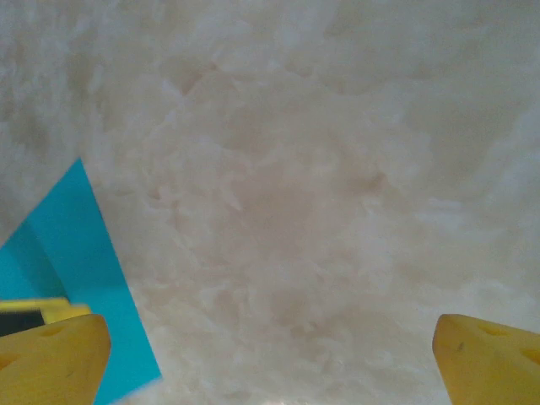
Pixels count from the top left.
In the photo, the sheet near (72, 253) is found to the left of the gripper.
The along-axis distance from the fingertips to the sheet near (72, 253) works out to 17.4 cm.
